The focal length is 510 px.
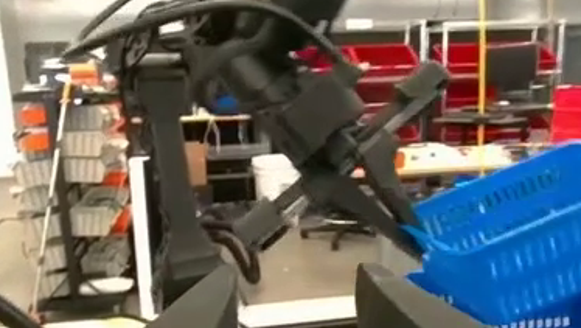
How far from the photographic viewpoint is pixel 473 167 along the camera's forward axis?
8.238 feet

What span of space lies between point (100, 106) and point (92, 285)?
0.99 metres

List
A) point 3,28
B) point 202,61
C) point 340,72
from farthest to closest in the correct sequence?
1. point 3,28
2. point 202,61
3. point 340,72

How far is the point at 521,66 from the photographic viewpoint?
13.427ft

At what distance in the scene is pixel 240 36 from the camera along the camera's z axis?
0.37 meters

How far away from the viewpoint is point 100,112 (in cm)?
256.2

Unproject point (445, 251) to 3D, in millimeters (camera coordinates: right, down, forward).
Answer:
(98, 56, 329)

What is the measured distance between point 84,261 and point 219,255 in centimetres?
242.3

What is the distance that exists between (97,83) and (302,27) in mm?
2715

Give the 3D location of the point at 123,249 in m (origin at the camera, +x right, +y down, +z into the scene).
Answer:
(-0.975, 0.497, 2.831)

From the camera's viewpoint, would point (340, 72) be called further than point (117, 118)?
No

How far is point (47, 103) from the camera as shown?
2.30 metres

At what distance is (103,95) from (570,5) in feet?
14.82

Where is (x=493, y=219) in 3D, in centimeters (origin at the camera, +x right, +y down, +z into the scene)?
(17.7, 5.0, 45.5)

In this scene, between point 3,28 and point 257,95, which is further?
point 3,28

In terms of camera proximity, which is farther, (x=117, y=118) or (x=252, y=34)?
(x=117, y=118)

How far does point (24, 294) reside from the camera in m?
2.62

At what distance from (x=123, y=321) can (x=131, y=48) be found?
0.41 m

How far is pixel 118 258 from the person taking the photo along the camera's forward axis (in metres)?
2.83

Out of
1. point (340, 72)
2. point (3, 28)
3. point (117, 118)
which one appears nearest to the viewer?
point (340, 72)

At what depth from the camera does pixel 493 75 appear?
161.95 inches

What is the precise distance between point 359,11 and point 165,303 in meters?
4.62

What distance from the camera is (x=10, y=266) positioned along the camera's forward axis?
3009mm
